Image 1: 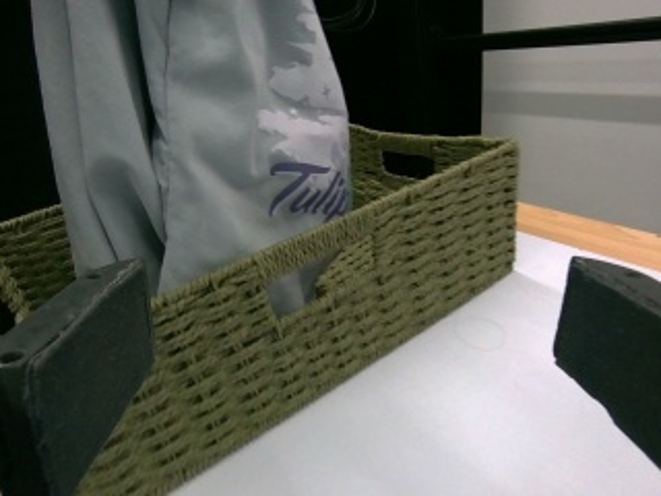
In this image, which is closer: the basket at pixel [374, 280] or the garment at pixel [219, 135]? the garment
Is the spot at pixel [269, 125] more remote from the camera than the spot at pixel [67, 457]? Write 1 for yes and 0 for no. 1
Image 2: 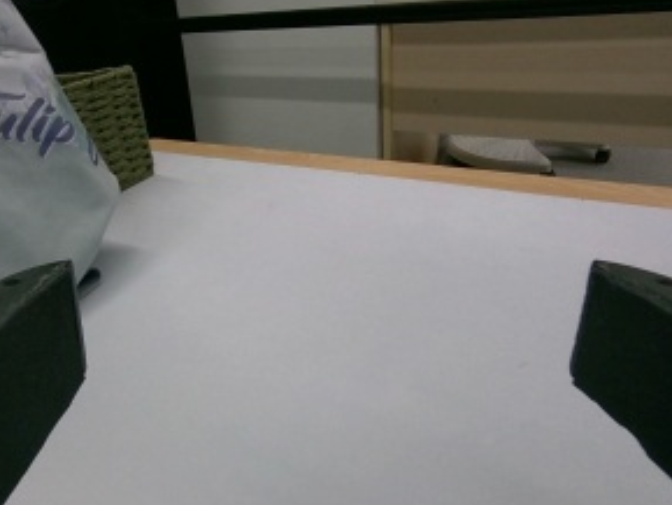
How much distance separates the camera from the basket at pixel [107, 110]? around 0.483 m
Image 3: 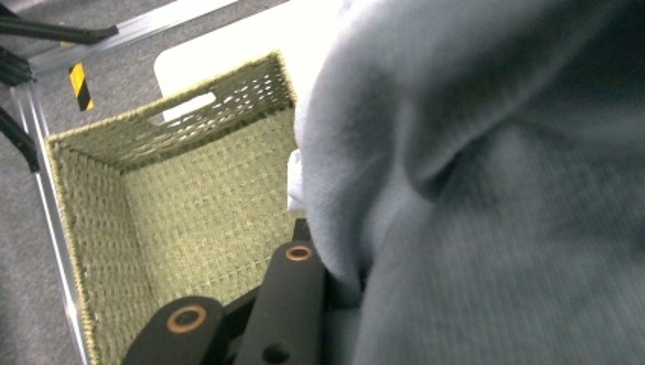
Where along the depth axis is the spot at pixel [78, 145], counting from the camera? around 0.363 m
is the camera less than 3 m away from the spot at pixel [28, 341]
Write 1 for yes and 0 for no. 1
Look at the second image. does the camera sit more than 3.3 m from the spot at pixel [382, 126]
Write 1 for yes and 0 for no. 0
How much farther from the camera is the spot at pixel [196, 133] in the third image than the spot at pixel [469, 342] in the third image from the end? 0.081 m
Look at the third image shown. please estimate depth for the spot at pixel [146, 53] around 1.214 m
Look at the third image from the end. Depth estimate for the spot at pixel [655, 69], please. around 1.194 m
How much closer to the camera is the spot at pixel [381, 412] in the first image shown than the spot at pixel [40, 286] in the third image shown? 0.799 m
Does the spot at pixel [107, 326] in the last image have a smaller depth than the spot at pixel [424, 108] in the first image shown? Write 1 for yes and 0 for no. 1
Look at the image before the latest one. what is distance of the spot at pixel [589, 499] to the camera around 0.207 m
